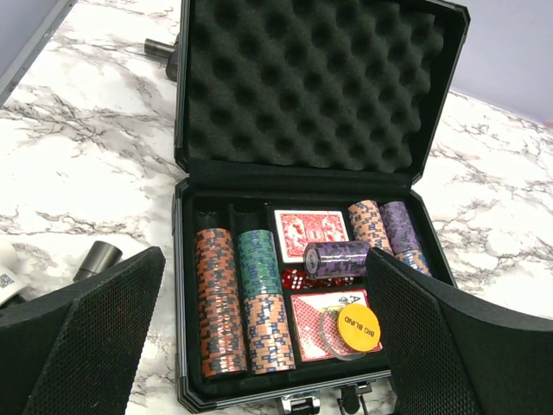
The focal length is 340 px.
Is the spot at x=487, y=304 at less than 50 mm from the camera? (Y/N)
N.
Is the spot at x=103, y=88 at less than 800 mm from the camera? (Y/N)
Y.
Is the spot at x=515, y=225 at less than 420 mm from the camera? (Y/N)
N.
Is the spot at x=288, y=33 at less than 220 mm from the camera? (Y/N)
N.
